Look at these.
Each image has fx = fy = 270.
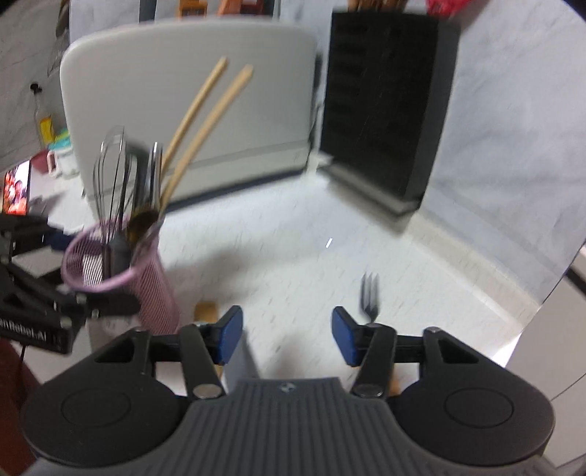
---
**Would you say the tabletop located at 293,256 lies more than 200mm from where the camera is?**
yes

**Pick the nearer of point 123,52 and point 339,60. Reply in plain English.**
That's point 123,52.

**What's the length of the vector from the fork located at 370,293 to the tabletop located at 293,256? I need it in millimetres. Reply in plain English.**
Approximately 100mm.

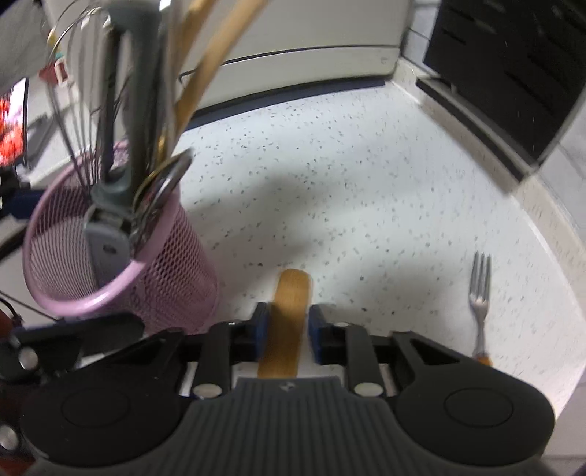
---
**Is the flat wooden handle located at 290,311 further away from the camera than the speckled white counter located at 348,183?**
no

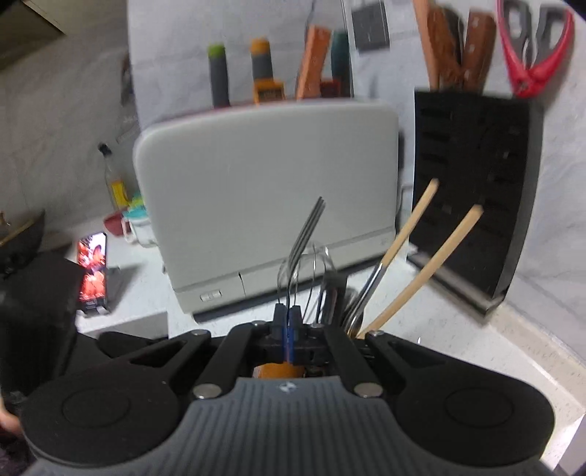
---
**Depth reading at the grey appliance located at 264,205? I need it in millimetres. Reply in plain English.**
I'd estimate 347mm.

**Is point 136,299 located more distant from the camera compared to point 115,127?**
no

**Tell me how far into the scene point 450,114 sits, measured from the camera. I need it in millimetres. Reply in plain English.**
It's 246mm away.

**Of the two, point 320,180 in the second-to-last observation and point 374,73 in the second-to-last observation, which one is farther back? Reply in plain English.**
Point 374,73 in the second-to-last observation is further.

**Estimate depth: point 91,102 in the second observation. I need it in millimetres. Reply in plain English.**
Close to 179mm.

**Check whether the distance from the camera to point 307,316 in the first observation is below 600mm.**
yes

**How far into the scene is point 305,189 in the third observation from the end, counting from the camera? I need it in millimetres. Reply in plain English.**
The depth is 453mm.

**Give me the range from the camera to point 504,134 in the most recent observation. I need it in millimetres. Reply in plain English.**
I'd say 192mm.

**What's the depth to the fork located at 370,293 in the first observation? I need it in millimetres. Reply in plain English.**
282mm, roughly.

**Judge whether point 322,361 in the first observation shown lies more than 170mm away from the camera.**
yes

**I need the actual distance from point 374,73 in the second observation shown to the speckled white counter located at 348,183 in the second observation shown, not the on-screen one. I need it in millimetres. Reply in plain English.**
Estimated: 194mm.

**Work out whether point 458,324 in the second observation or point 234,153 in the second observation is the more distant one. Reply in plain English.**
Point 234,153 in the second observation is more distant.

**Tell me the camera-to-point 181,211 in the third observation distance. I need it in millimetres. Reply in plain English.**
Somewhere near 308mm.

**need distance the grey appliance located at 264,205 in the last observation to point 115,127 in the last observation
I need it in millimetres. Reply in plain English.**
I'd say 731mm.

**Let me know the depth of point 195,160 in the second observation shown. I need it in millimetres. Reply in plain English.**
Close to 238mm.

